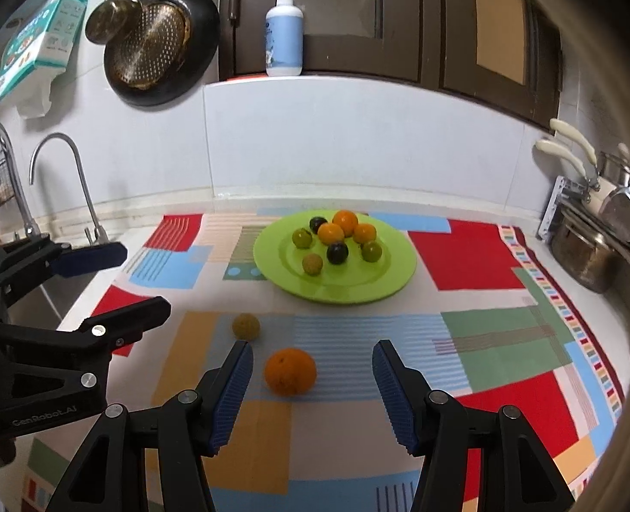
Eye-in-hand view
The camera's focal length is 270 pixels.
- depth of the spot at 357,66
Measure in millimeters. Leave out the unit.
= 380
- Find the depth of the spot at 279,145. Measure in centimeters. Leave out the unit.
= 40.3
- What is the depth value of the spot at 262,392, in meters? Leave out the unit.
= 0.200
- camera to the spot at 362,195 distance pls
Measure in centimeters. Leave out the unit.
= 44.6
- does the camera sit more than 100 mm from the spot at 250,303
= yes
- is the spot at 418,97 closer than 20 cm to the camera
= no
